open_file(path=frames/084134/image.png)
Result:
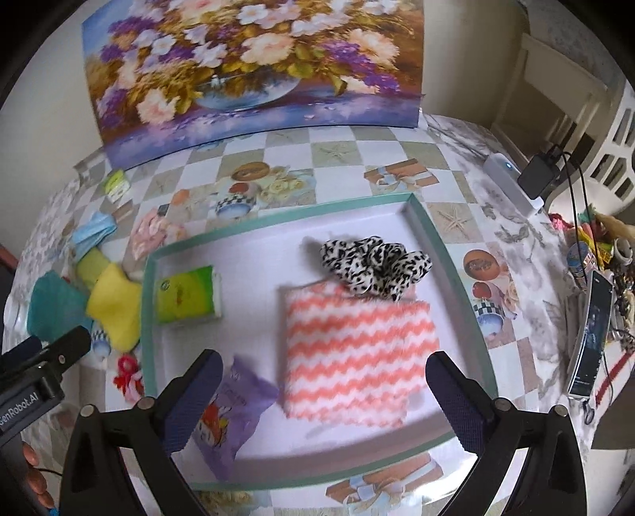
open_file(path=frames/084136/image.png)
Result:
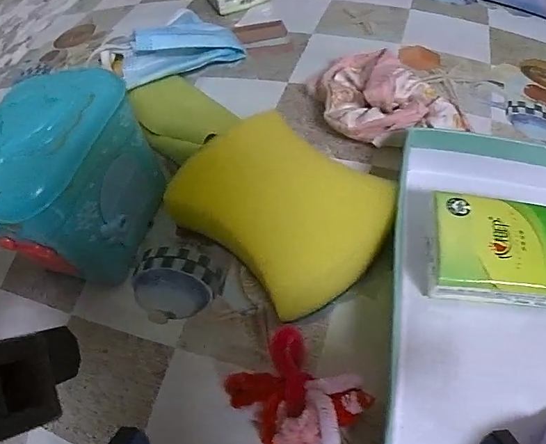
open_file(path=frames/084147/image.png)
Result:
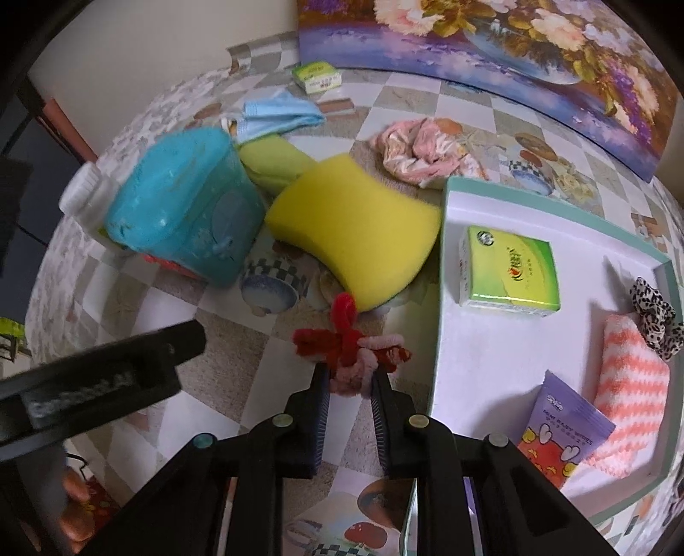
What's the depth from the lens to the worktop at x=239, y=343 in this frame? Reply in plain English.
In camera coordinates, the worktop at x=239, y=343 has a depth of 0.160 m.
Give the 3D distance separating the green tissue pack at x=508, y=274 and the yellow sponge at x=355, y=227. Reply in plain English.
Going straight from the green tissue pack at x=508, y=274 to the yellow sponge at x=355, y=227 covers 0.090 m.
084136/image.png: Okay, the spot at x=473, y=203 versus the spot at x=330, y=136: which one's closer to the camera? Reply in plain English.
Between the spot at x=330, y=136 and the spot at x=473, y=203, the nearer to the camera turns out to be the spot at x=473, y=203.
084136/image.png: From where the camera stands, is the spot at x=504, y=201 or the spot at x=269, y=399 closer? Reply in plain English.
When the spot at x=504, y=201 and the spot at x=269, y=399 are compared by distance to the camera, the closer is the spot at x=269, y=399.
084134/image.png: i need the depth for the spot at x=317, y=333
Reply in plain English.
The spot at x=317, y=333 appears at a camera distance of 0.176 m.
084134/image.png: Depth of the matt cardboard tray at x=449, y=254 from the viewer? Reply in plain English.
The distance from the camera to the matt cardboard tray at x=449, y=254 comes out to 0.202 m.
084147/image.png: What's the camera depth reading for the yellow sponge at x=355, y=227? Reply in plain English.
The yellow sponge at x=355, y=227 is at a depth of 0.139 m.
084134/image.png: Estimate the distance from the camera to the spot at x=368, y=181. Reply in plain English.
The spot at x=368, y=181 appears at a camera distance of 0.278 m.
